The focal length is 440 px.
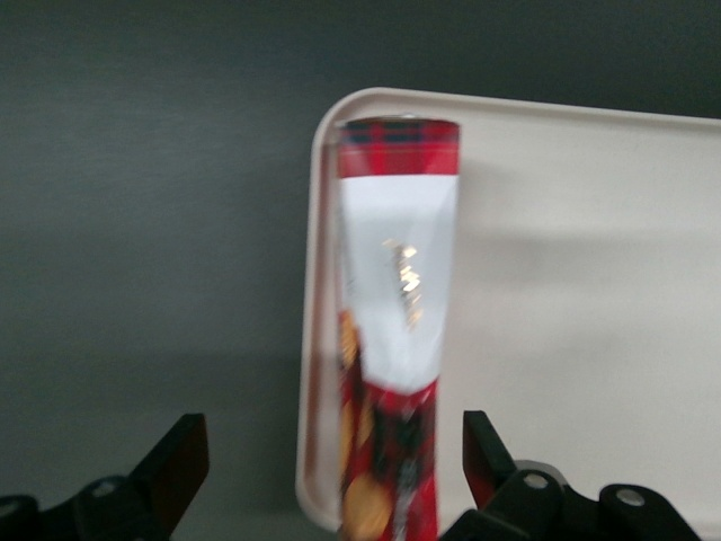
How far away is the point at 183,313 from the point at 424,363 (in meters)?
0.157

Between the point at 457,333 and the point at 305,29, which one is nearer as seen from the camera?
the point at 305,29

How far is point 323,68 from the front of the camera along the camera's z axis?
0.775 ft

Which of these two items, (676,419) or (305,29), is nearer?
(305,29)

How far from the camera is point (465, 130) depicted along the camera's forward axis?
246 millimetres

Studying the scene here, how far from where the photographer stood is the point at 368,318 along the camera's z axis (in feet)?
0.555

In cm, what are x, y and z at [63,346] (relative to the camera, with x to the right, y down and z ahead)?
(-17.8, 4.2, 25.7)

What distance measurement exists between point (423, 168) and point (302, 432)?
0.189 meters

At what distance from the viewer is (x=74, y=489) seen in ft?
0.906

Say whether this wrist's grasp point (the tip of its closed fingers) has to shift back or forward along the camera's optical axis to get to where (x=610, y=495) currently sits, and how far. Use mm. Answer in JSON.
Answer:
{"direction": "back", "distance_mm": 67}

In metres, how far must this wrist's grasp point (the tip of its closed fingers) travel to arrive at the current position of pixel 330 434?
0.124

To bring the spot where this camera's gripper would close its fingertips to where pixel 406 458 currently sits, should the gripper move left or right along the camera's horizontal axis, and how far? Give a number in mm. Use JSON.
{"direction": "right", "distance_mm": 29}

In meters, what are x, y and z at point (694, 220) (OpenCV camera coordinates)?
(0.201, -0.034, 0.263)

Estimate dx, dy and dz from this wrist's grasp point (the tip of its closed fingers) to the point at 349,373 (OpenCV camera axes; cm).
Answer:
(0.6, -1.2, 1.7)

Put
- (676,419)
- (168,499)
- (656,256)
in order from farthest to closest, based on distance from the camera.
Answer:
(676,419)
(656,256)
(168,499)

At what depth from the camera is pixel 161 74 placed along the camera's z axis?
23.3 cm

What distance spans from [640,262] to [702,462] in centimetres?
15.3

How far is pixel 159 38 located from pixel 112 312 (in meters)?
0.154

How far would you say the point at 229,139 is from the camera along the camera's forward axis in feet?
0.790

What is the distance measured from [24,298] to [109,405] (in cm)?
7.9

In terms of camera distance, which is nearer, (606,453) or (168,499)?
(168,499)

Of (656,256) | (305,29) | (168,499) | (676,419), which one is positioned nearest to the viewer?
(168,499)

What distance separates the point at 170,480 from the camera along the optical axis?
0.394ft

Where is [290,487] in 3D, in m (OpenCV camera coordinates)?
(-0.048, 0.137, 0.283)

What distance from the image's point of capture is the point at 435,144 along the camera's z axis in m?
0.159

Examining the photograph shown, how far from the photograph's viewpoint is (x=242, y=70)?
234 millimetres

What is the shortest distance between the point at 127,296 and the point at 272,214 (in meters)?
0.098
